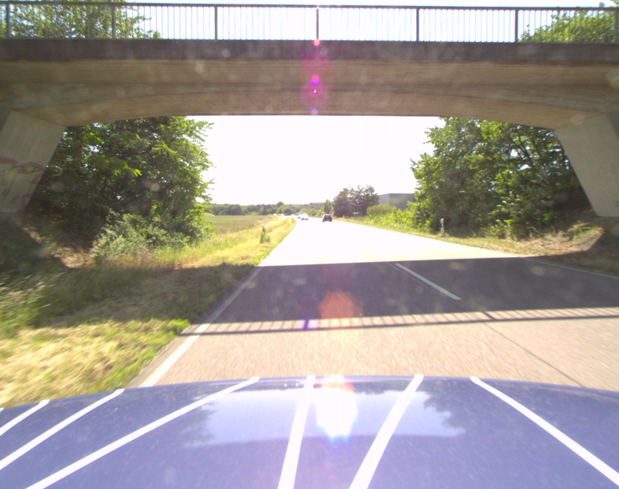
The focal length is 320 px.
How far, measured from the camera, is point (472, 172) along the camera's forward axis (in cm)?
1962

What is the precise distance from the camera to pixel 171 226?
1514 cm

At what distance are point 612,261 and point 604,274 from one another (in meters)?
1.78

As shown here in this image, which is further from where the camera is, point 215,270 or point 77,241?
point 77,241

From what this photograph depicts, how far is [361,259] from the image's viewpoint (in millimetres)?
11295

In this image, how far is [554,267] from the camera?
8954 millimetres

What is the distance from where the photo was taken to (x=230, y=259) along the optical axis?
11.7m

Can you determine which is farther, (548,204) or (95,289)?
(548,204)

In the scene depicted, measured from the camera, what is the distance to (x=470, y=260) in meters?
10.5

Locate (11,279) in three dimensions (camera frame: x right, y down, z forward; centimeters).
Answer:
(-659, 75, 720)

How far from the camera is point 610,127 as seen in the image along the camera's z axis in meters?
9.26

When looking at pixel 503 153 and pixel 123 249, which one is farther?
pixel 503 153

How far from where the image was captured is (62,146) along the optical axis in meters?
12.6

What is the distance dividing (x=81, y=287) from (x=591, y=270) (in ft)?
37.0

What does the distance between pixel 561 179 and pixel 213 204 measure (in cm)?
1985

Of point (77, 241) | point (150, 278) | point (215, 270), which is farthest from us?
point (77, 241)

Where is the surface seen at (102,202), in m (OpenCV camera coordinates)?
(-9.06, -1.88, 13.94)

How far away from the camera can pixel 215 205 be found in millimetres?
21460

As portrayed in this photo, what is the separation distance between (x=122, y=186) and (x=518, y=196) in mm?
18454

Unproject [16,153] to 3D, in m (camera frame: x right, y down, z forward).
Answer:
(-9.19, -2.86, 9.86)

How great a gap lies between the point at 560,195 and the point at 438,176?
10.3 metres

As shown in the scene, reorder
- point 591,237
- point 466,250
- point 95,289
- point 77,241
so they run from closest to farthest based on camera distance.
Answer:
point 95,289, point 591,237, point 77,241, point 466,250

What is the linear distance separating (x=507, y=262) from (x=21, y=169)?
623 inches
